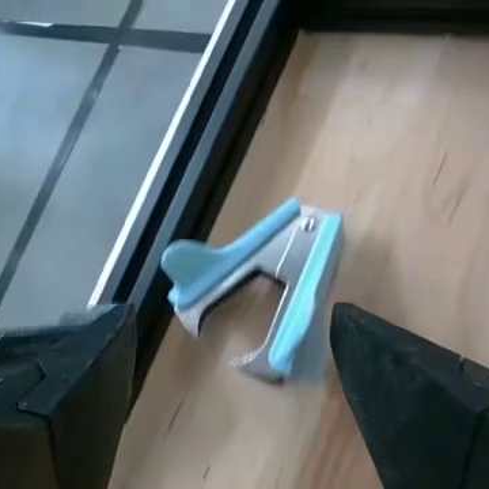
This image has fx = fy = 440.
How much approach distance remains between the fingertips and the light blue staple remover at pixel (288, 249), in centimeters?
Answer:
Looks like 1.6 centimeters.
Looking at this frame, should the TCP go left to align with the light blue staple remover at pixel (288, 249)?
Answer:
no
